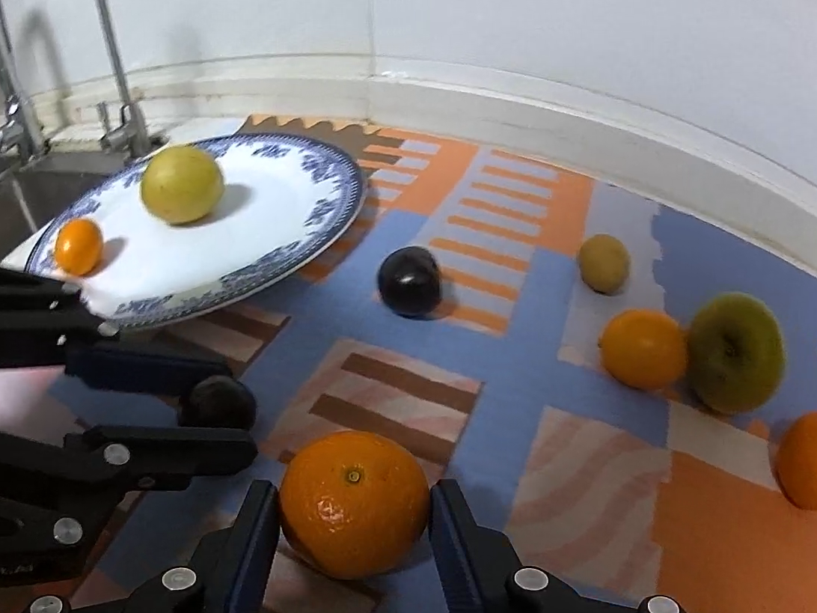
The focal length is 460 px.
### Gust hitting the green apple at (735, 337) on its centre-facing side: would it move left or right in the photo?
right

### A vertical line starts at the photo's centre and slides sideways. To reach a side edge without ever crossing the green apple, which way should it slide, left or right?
left

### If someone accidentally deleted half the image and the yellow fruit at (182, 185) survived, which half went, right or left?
right

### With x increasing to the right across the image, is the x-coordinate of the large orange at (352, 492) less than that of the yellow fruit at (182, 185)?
no

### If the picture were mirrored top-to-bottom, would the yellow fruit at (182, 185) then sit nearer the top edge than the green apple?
no

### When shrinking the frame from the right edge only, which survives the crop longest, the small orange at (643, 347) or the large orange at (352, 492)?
the large orange

